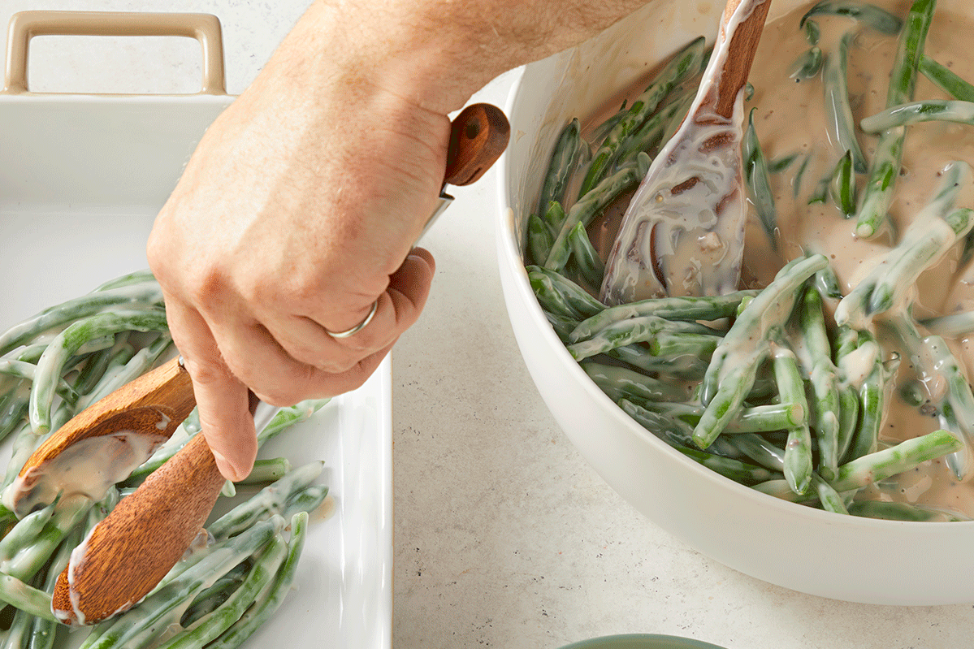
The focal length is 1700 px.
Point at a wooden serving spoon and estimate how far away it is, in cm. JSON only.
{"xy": [192, 468], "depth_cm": 69.6}
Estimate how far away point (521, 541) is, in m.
0.791
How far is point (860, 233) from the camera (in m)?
0.736
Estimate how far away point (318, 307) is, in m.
0.539
